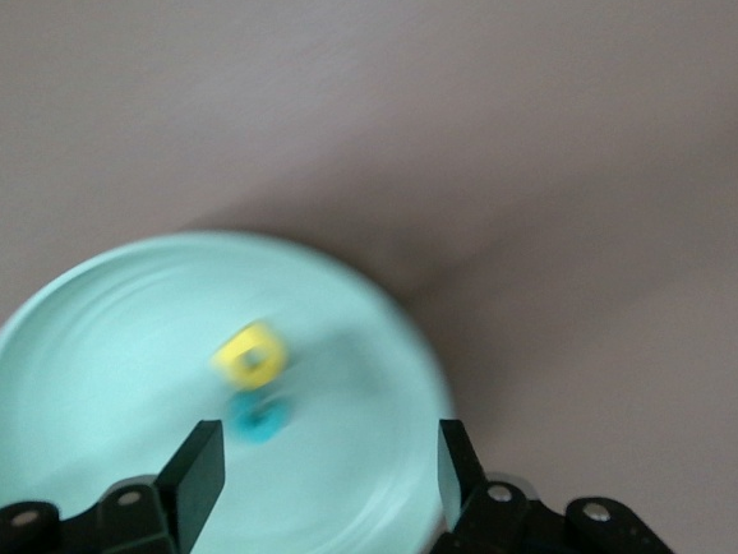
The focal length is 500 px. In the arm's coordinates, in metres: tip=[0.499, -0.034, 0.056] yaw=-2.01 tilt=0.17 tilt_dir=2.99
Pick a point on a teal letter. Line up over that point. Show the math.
Teal letter: pixel (258, 415)
Where the gripper would land: (331, 362)
Offset right in the image ≈ -0.033 m
Offset up in the image ≈ -0.023 m
Image right, in the arm's axes = (cos(yaw), sin(yaw)) = (cos(-2.01), sin(-2.01)) = (-0.425, -0.905)
Image up, in the arm's axes = (-sin(yaw), cos(yaw)) = (0.905, -0.425)
Move = offset right × image right + offset up × image up = -0.033 × (-0.425, -0.905) + (-0.023) × (0.905, -0.425) = (-0.007, 0.040) m
New position = tip + move = (0.499, -0.034) + (-0.007, 0.040) = (0.492, 0.006) m
Length of the move = √((-0.007)² + 0.040²) = 0.041 m
Lined up already (within 0.02 m)? 0.041 ≥ 0.02, so no
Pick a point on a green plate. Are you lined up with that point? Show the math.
Green plate: pixel (64, 363)
Where the gripper would land: (331, 362)
Offset right in the image ≈ -0.113 m
Offset up in the image ≈ 0.007 m
Image right, in the arm's axes = (cos(yaw), sin(yaw)) = (cos(-2.01), sin(-2.01)) = (-0.425, -0.905)
Image up, in the arm's axes = (-sin(yaw), cos(yaw)) = (0.905, -0.425)
Move = offset right × image right + offset up × image up = -0.113 × (-0.425, -0.905) + 0.007 × (0.905, -0.425) = (0.054, 0.099) m
New position = tip + move = (0.499, -0.034) + (0.054, 0.099) = (0.553, 0.065) m
Length of the move = √(0.054² + 0.099²) = 0.113 m
Lined up (within 0.02 m)? 0.113 ≥ 0.02, so no
